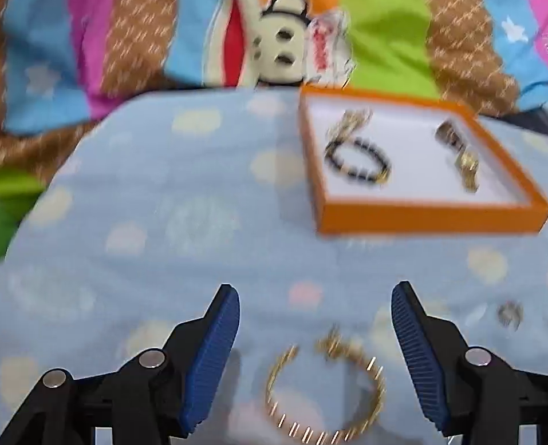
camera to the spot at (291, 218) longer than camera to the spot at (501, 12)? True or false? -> false
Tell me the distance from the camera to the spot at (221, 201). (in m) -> 0.266
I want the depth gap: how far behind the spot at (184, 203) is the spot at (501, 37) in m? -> 0.206
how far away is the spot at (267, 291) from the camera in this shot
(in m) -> 0.210
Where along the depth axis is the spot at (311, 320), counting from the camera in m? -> 0.196
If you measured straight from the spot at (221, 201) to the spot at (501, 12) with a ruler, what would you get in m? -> 0.619
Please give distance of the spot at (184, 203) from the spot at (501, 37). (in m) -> 0.601
